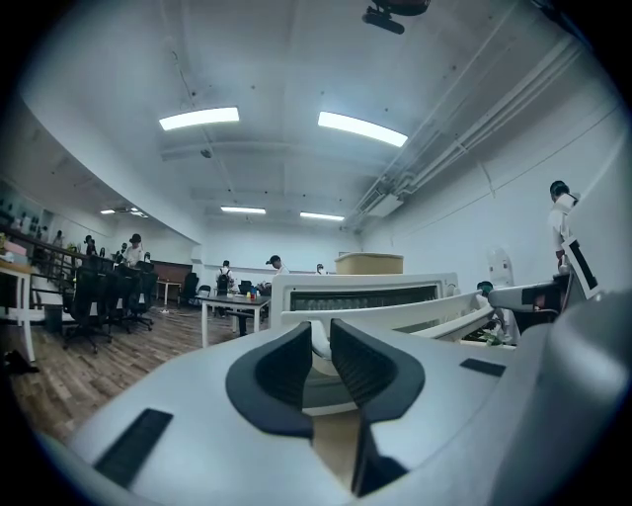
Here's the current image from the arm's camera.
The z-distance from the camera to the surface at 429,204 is 252.9 centimetres.
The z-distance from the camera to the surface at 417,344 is 5.9 centimetres.
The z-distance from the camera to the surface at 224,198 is 368.6 centimetres.
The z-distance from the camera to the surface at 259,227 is 453.9 centimetres.
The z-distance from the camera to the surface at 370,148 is 238.1 centimetres.
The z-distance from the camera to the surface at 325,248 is 483.8 centimetres.
